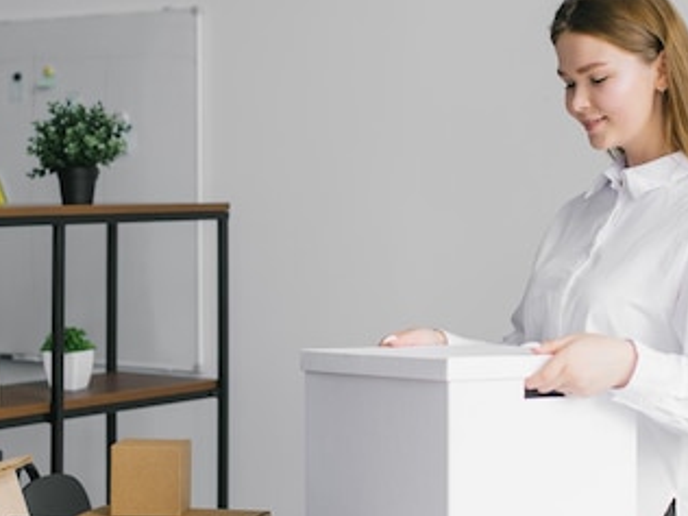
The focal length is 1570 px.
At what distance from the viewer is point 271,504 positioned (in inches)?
160

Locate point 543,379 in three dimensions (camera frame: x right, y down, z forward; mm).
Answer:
(217, 133, 1704)

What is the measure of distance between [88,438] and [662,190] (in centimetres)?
265

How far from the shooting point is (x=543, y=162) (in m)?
3.53

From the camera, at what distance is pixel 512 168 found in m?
3.57

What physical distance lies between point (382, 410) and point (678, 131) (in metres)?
0.67

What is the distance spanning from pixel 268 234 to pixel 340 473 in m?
2.29

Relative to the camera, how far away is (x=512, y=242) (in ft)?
11.7

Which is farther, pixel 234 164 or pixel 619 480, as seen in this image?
pixel 234 164

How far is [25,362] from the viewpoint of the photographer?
448 centimetres

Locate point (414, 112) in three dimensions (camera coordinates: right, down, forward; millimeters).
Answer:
(168, -347, 3736)

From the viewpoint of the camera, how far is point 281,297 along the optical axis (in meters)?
4.02

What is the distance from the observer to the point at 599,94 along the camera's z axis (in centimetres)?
207

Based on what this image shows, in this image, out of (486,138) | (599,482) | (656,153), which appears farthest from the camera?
(486,138)

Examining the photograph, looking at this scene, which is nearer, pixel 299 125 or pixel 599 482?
pixel 599 482

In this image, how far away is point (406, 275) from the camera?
12.3 ft

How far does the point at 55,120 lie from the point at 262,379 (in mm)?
836

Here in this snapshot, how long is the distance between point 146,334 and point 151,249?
229 mm

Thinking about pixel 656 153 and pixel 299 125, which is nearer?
pixel 656 153

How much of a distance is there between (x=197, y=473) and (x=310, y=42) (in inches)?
46.5

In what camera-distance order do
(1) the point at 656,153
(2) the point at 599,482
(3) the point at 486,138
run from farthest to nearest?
(3) the point at 486,138
(1) the point at 656,153
(2) the point at 599,482

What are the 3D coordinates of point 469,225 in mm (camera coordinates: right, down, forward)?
(291, -76, 3650)

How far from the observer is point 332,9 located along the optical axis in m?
3.88
